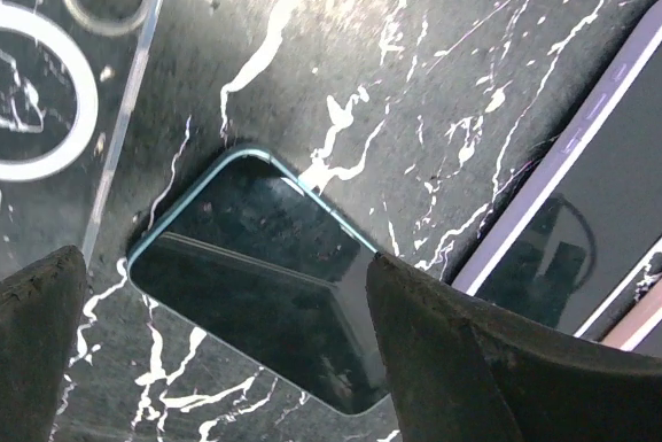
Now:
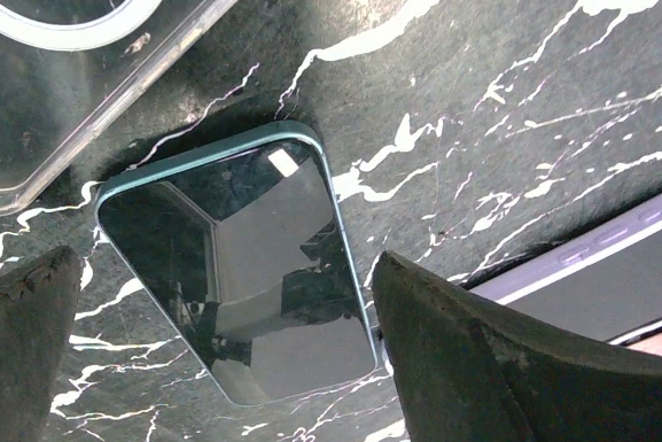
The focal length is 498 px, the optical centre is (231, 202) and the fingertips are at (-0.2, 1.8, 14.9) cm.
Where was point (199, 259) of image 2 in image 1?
[229, 286]
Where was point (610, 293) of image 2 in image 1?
[642, 157]
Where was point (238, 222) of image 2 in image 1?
[239, 241]
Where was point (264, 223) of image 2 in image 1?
[261, 233]
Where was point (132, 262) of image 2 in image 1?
[181, 311]
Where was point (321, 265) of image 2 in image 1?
[333, 249]
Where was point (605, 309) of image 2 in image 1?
[654, 168]
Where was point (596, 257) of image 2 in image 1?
[590, 133]
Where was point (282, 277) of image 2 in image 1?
[308, 274]
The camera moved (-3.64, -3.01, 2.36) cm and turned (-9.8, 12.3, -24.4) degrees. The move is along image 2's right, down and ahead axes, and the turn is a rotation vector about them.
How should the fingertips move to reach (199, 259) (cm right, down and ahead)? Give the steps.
Match in image 1: (229, 286)
Lens distortion: small
With the camera's turn undone = (229, 286) rotated by (9.8, -12.3, 24.4) degrees = (107, 172)
Parallax in x = 107 - 199 = -92 px
Pixels from centre = 107 - 231 = -124 px
Depth = (focal length · move right - pixels from centre · move ahead) / parallax = (498 · (-3.64) - (-124) · 2.36) / (-92) = (-1812.72 - (-292.64)) / (-92) = -1520.08 / (-92) = 16.5 cm
Right of the camera = (x - centre x) · depth / focal length = (199 - 231) · 16.5 / 498 = -1.1 cm
Down from the camera = (y - centre y) · depth / focal length = (259 - 202) · 16.5 / 498 = 1.9 cm
Offset = (right, down, depth) - fingertips = (-1.1, 1.9, 16.5) - (-0.2, 1.8, 14.9) = (-0.9, 0.1, 1.6) cm
Is that point where the fingertips would close? maybe
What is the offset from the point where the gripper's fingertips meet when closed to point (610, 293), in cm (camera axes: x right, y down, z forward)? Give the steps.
Match in image 1: (642, 157)
Lens distortion: small
With the camera's turn undone = (642, 157) rotated by (9.8, -12.3, 24.4) degrees = (491, 216)
Parallax in x = 491 - 610 = -119 px
Pixels from centre = 491 - 231 = 260 px
Depth = (focal length · move right - pixels from centre · move ahead) / parallax = (498 · (-3.64) - 260 · 2.36) / (-119) = (-1812.72 - 613.6) / (-119) = -2426.32 / (-119) = 20.4 cm
Right of the camera ≈ 15.8 cm
Down from the camera ≈ 3.8 cm
Offset = (right, down, depth) - fingertips = (15.8, 3.8, 20.4) - (-0.2, 1.8, 14.9) = (16.0, 2.0, 5.5) cm
Is that point where the fingertips would close? no
